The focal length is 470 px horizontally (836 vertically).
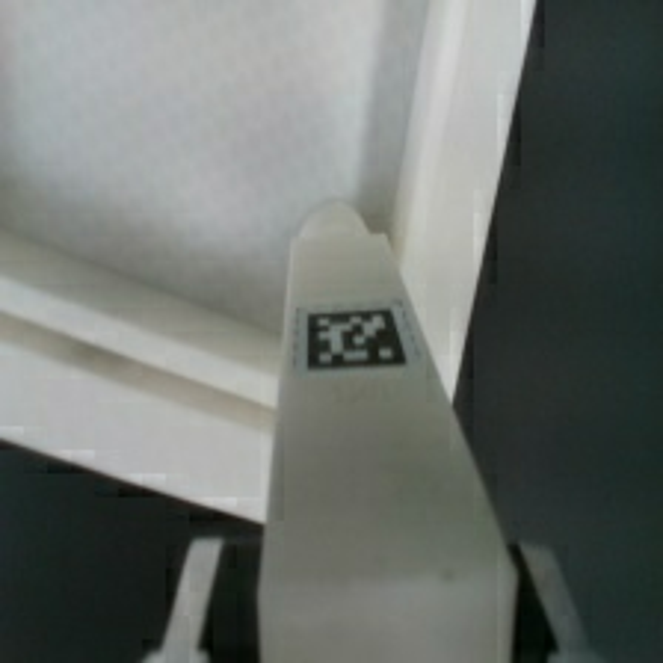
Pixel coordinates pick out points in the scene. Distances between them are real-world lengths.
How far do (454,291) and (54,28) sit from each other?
0.472 feet

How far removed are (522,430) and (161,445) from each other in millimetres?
147

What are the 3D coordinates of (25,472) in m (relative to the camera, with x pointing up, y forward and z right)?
(-0.033, 0.189, -0.125)

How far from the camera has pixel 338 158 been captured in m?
0.17

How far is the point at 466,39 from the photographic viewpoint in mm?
145

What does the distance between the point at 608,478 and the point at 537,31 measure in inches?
4.64

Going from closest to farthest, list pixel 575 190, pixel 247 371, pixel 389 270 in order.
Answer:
pixel 389 270 → pixel 247 371 → pixel 575 190

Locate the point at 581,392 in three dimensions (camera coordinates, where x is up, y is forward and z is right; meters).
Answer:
(-0.016, 0.203, 0.106)

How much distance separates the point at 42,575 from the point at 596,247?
24.3cm

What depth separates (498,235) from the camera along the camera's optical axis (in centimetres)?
18.6

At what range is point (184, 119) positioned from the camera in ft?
0.54

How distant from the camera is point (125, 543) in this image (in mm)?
198

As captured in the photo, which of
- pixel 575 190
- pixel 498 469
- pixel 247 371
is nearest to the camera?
pixel 247 371

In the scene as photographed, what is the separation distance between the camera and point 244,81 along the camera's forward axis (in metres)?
0.17

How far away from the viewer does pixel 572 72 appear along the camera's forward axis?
0.581 ft

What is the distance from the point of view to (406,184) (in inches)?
6.40

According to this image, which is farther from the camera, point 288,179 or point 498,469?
point 498,469

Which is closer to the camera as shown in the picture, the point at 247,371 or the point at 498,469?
the point at 247,371

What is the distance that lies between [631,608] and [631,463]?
0.05 meters

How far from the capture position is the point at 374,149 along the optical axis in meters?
0.17

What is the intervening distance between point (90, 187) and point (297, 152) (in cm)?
7.4

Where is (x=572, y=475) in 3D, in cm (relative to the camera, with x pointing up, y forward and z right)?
(-3.8, 21.0, 10.6)

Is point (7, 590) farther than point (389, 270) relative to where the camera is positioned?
Yes
